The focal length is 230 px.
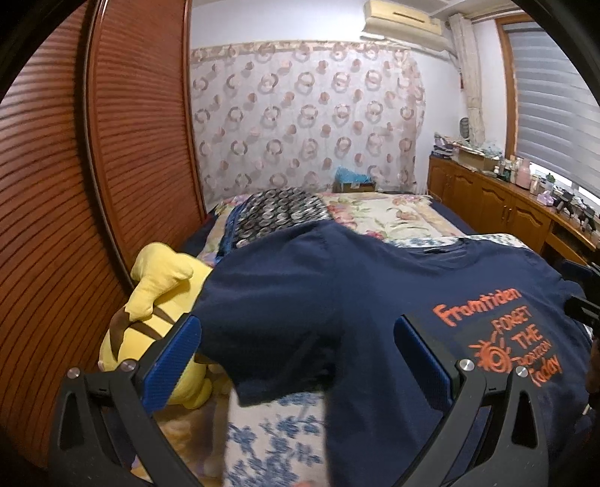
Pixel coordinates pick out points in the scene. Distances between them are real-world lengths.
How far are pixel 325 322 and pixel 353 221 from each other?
103.2 centimetres

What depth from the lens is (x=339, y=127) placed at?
187.6cm

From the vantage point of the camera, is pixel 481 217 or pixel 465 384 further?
pixel 481 217

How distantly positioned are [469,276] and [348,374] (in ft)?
0.950

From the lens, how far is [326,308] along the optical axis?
197 millimetres

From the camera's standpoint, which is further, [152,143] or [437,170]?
[437,170]

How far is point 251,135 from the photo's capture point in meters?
1.859

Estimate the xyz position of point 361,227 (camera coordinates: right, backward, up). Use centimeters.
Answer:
(31.1, -108.9, 10.6)

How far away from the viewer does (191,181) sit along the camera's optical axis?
1.084m

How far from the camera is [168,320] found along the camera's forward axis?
0.403 meters

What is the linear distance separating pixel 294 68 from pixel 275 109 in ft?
1.458

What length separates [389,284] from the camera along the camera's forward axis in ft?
0.933

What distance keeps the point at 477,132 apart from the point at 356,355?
242.5cm

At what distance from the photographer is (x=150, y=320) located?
1.210ft

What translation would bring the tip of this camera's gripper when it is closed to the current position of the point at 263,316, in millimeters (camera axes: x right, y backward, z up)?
(-29, -56, -22)

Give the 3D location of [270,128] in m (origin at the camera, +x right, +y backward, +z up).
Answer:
(-0.236, -1.843, 1.073)

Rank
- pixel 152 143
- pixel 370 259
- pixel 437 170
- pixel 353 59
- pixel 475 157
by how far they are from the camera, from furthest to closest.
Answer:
1. pixel 437 170
2. pixel 353 59
3. pixel 475 157
4. pixel 152 143
5. pixel 370 259

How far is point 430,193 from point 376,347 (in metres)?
2.488

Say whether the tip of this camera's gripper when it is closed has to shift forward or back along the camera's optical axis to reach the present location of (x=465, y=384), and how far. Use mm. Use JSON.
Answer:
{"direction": "back", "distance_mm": 81}

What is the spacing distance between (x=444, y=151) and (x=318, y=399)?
2.417 meters

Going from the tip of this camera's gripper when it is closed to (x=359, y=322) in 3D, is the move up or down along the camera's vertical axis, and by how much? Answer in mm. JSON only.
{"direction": "down", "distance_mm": 30}

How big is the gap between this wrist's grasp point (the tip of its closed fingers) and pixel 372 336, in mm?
96

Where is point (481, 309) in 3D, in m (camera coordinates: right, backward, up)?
(0.263, -0.243, -0.087)

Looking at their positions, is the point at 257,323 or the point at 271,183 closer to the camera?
the point at 257,323

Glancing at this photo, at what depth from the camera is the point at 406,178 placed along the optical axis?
2081 mm

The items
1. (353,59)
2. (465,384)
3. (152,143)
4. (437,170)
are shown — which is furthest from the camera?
(437,170)

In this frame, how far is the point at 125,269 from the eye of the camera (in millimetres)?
546
